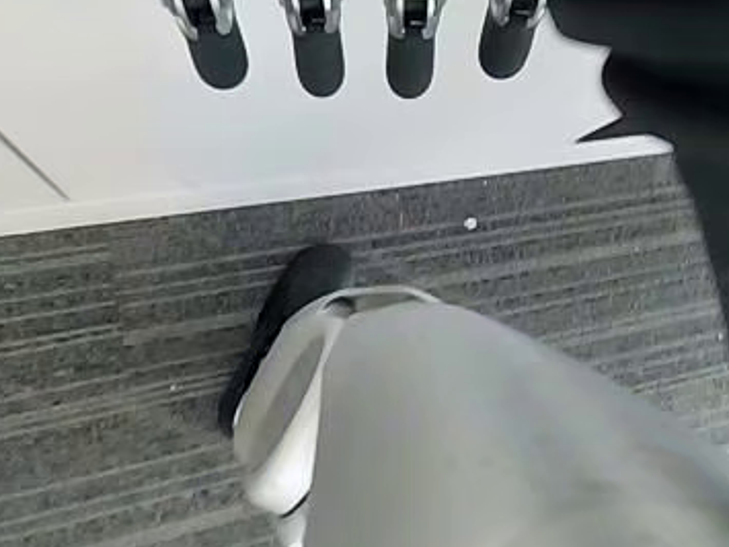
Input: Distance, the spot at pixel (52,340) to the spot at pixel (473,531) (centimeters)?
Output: 53.9 centimeters
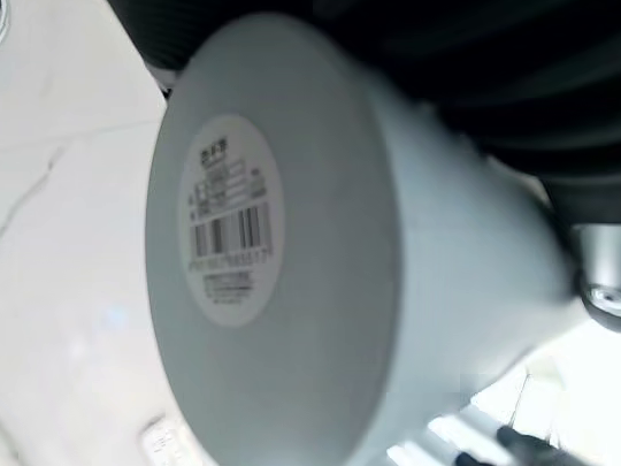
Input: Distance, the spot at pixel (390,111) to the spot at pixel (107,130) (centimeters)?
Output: 84.0 centimeters
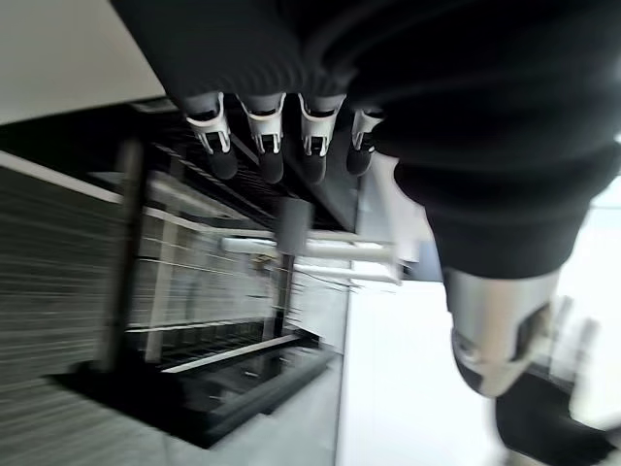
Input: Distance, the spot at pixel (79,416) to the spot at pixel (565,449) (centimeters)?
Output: 97.5 centimeters
